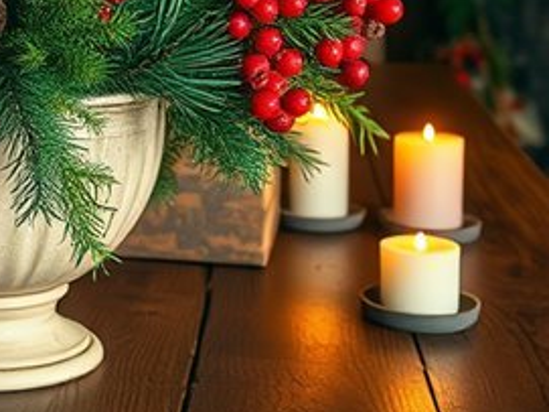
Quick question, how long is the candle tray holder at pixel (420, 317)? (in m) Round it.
0.1 m
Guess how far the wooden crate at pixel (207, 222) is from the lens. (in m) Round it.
2.3 m
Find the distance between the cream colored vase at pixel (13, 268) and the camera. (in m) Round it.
1.9 m
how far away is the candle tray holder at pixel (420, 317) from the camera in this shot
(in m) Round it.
2.1 m
